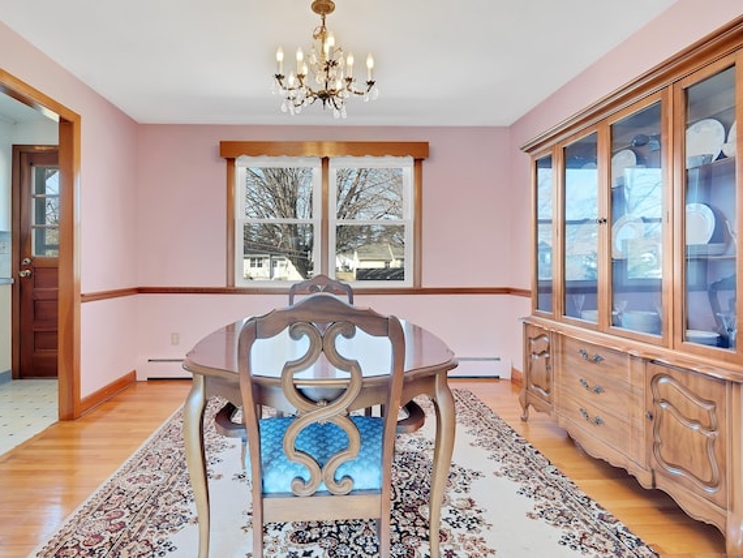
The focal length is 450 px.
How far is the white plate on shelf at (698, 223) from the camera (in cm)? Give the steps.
Endpoints: (700, 203), (700, 244)
True size ≈ 16.7 cm
Size in pixels = 244 - 203 = 41 px
Distance from the camera = focal length × true size / size in pixels = 450 × 16.7 / 41 = 183.3 cm
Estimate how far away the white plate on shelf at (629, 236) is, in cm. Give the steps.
Endpoints: (627, 214), (627, 258)
True size ≈ 21.6 cm
Size in pixels = 258 - 214 = 44 px
Distance from the camera = focal length × true size / size in pixels = 450 × 21.6 / 44 = 220.9 cm
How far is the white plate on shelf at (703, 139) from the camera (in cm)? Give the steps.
Endpoints: (711, 118), (711, 160)
True size ≈ 16.7 cm
Size in pixels = 160 - 118 = 42 px
Distance from the camera = focal length × true size / size in pixels = 450 × 16.7 / 42 = 178.9 cm
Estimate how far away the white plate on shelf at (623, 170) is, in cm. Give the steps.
Endpoints: (626, 146), (626, 187)
True size ≈ 20.1 cm
Size in pixels = 187 - 146 = 41 px
Distance from the camera = focal length × true size / size in pixels = 450 × 20.1 / 41 = 220.6 cm
